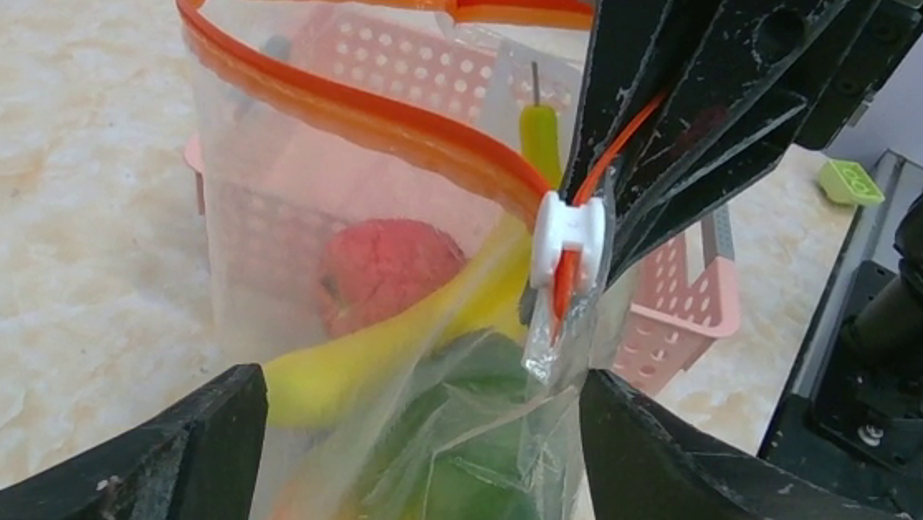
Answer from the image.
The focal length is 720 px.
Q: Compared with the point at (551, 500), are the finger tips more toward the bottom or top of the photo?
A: Top
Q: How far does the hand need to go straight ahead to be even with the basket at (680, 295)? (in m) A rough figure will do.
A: 0.19
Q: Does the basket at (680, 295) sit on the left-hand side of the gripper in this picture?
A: No
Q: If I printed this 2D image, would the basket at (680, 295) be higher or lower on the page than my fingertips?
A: Higher
